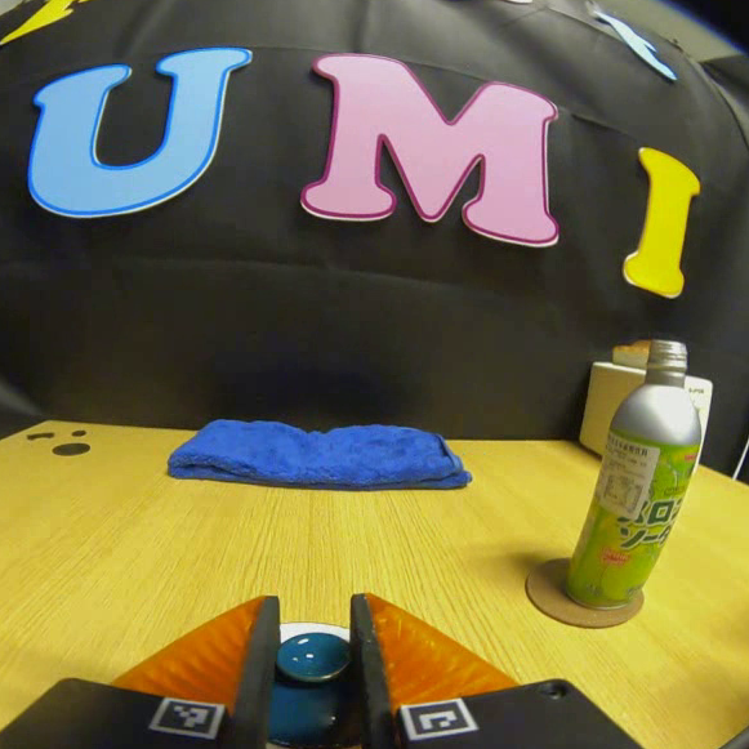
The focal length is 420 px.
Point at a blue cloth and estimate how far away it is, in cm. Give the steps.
Pixel: (252, 453)
Opposite edges: (176, 451), (459, 461)
Apparent size = √((459 − 176)² + (461 − 451)²) = 283 px
Real size ≈ 33.7 cm
Distance = focal length × real size ÷ apparent size = 420 × 33.7 ÷ 283 = 50.0 cm
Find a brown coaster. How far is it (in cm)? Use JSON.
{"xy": [544, 585], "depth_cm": 24.2}
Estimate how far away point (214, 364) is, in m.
0.583
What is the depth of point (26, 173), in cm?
39.8
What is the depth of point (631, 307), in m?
0.557
